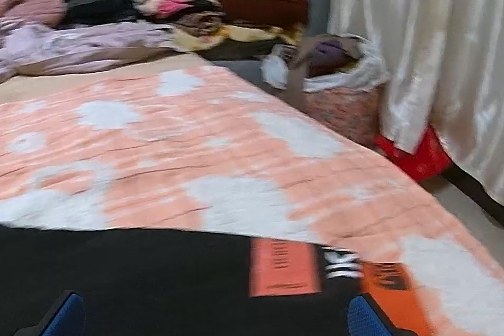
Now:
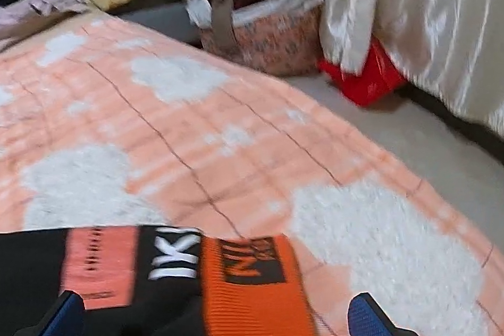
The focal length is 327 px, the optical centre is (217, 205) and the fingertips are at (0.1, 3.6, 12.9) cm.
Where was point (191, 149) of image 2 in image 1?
[332, 196]
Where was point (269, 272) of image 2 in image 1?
[398, 283]
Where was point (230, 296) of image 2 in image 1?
[379, 294]
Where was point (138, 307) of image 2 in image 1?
[322, 295]
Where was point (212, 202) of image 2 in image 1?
[351, 236]
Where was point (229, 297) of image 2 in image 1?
[379, 295]
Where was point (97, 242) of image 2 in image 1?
[280, 249]
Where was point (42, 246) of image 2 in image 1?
[232, 246]
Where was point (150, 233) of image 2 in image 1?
[320, 249]
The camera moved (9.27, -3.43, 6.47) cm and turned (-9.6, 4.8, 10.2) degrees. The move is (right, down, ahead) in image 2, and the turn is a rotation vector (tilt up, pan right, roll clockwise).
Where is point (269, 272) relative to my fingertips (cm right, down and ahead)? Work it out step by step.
Same point in image 1: (398, 283)
Lens distortion: too large to triangulate
Depth by eye ≈ 15.5 cm
Right of the camera = (x - centre x) · depth / focal length = (269 - 217) · 15.5 / 327 = 2.5 cm
Down from the camera = (y - centre y) · depth / focal length = (272 - 205) · 15.5 / 327 = 3.2 cm
From the fingertips = (right, down, depth) - fingertips = (2.5, 3.2, 15.5) - (0.1, 3.6, 12.9) = (2.4, -0.4, 2.6) cm
Would closing now pinch that exact spot? no
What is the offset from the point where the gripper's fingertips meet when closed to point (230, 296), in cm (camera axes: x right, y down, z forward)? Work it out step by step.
Same point in image 1: (379, 294)
Lens distortion: too large to triangulate
Depth by eye ≈ 14.2 cm
Right of the camera ≈ 0.6 cm
Down from the camera ≈ 4.1 cm
From the fingertips = (right, down, depth) - fingertips = (0.6, 4.1, 14.2) - (0.1, 3.6, 12.9) = (0.5, 0.5, 1.3) cm
Would closing now pinch that exact spot? maybe
